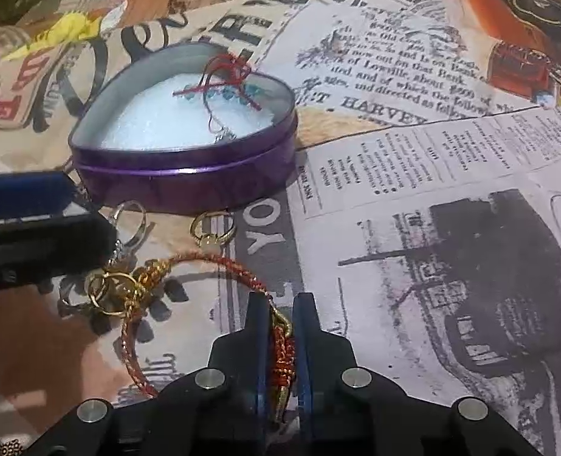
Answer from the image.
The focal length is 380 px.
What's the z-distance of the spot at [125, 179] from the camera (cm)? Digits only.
14.6
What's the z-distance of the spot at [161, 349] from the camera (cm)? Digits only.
11.4
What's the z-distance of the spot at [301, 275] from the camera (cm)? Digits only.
13.6
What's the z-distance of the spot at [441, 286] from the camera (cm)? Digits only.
13.0
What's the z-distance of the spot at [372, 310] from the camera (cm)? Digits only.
12.5
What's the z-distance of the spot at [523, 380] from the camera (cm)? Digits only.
9.1
